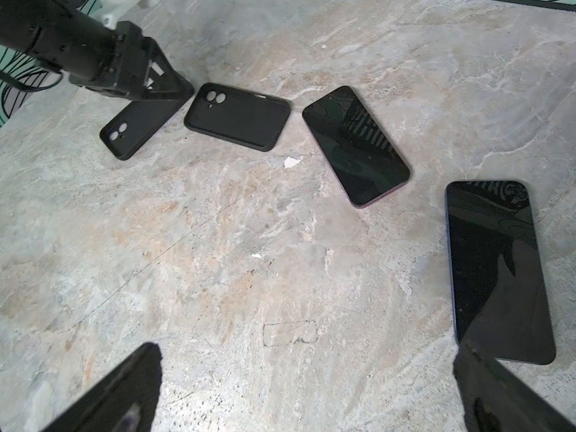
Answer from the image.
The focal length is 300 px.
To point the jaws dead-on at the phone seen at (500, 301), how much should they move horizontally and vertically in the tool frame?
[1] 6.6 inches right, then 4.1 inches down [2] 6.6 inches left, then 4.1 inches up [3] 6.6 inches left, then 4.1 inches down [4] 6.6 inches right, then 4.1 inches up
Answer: 1
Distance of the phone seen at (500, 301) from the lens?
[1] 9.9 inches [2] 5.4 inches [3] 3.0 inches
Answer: 1
